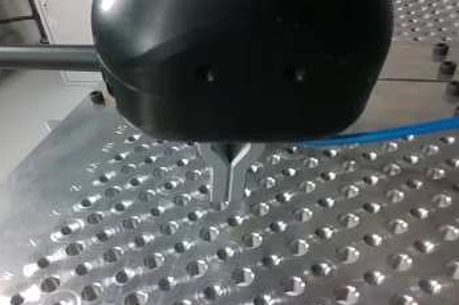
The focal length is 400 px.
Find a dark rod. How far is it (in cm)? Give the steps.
Pixel: (63, 57)
Edges: (5, 47), (5, 68)
Span in pixels = 68 - 47 = 21 px
True span: about 2.5 cm
Depth = focal length * true span / span in pixels = 400 * 2.5 / 21 = 47.6 cm
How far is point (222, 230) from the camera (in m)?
0.19
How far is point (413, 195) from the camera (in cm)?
19.2
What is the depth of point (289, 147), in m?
0.23
